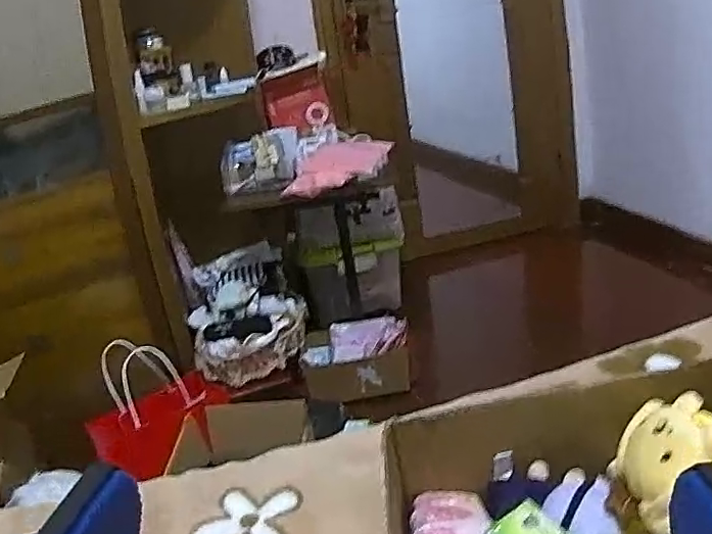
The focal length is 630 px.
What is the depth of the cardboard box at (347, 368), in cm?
139.6
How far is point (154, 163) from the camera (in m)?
1.451
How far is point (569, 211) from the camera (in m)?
2.385
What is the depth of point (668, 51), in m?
1.756
